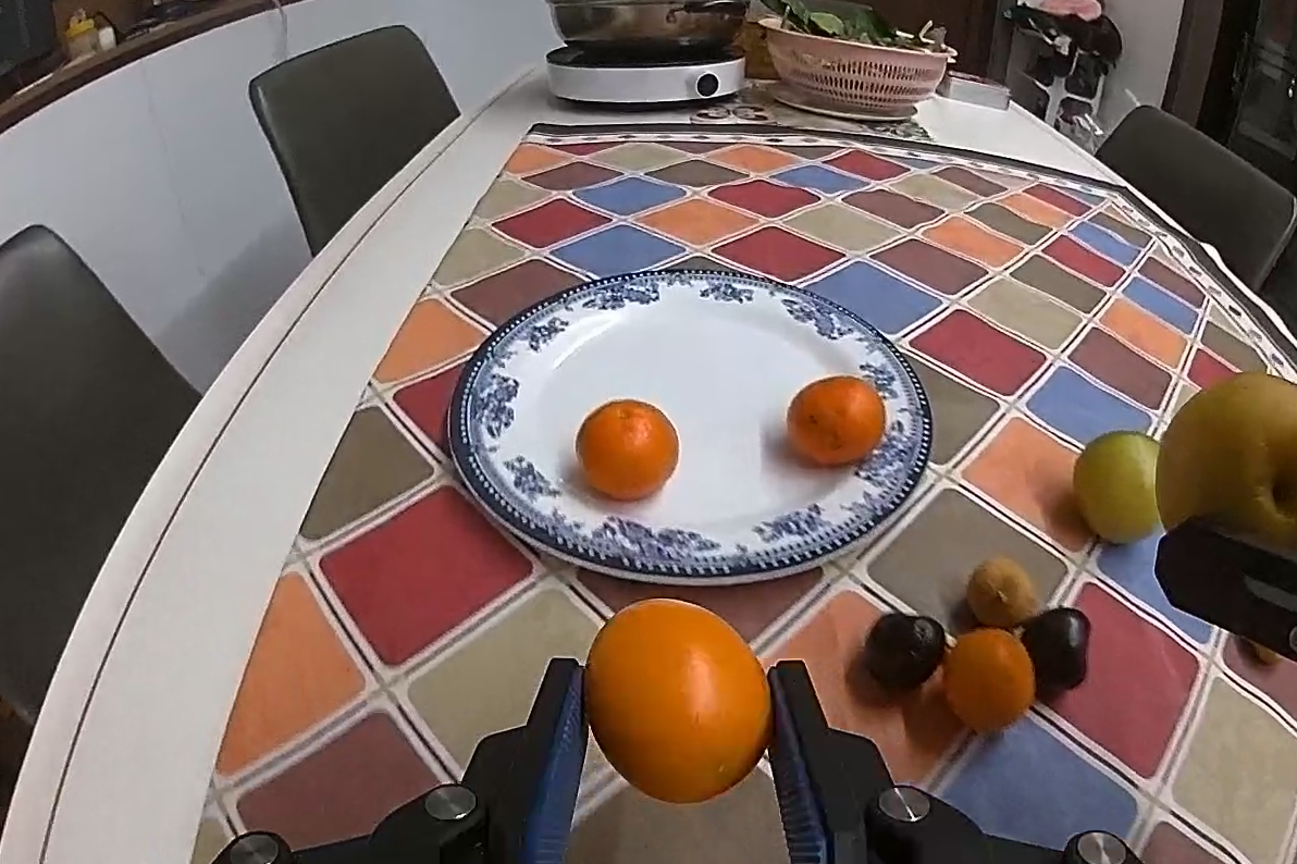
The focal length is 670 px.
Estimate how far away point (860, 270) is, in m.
0.41
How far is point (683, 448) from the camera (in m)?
0.29
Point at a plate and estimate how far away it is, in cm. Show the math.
Pixel: (510, 381)
Edges: (447, 424), (935, 424)
Apparent span = 935 − 447 = 488 px
Physical span ≈ 21.8 cm
Distance from the camera = focal length × physical span / apparent span = 670 × 21.8 / 488 = 29.9 cm
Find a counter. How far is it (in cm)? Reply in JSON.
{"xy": [173, 533], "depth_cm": 25.7}
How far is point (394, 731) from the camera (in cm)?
20.1
